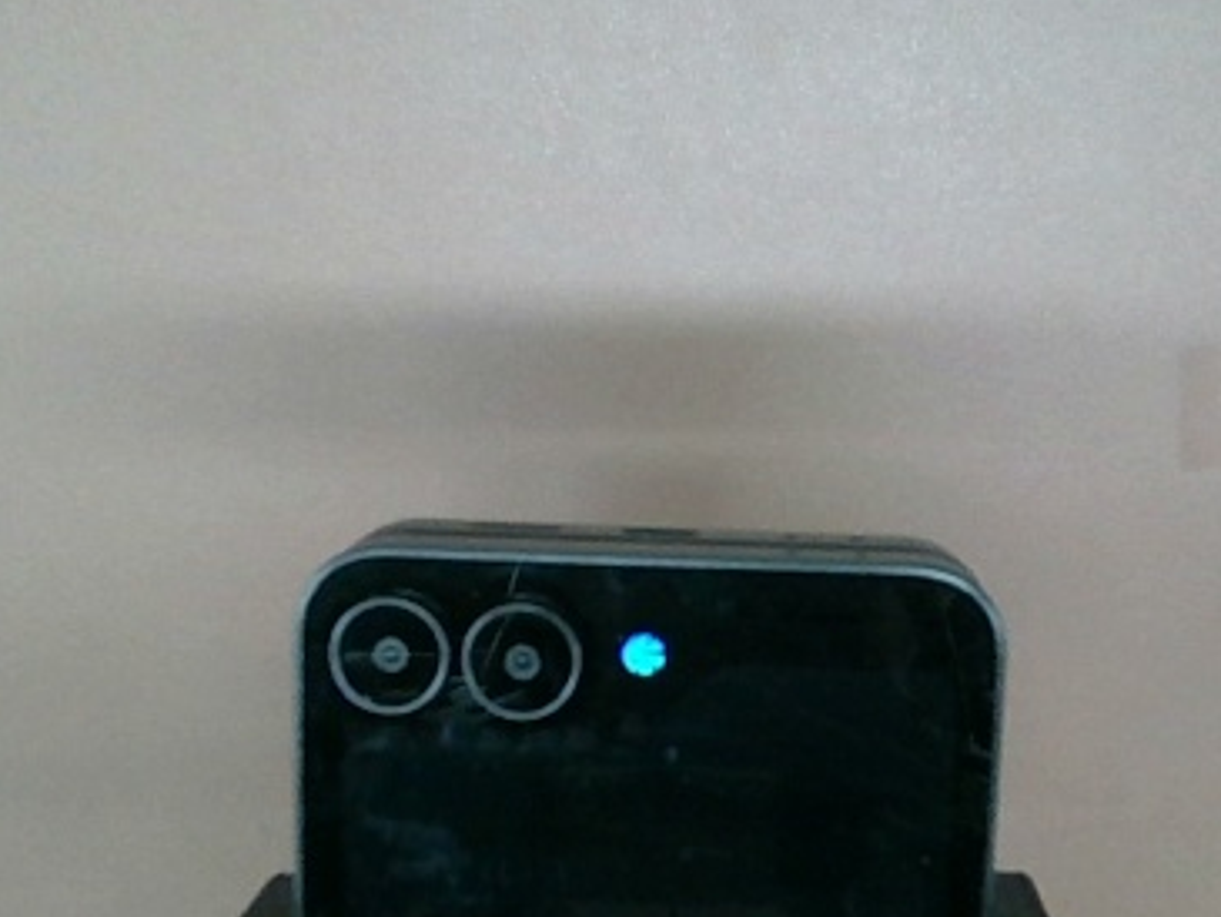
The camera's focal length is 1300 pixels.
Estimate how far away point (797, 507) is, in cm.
30.2
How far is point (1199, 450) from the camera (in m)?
0.299
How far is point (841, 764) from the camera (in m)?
0.137
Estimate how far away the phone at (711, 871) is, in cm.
13.8
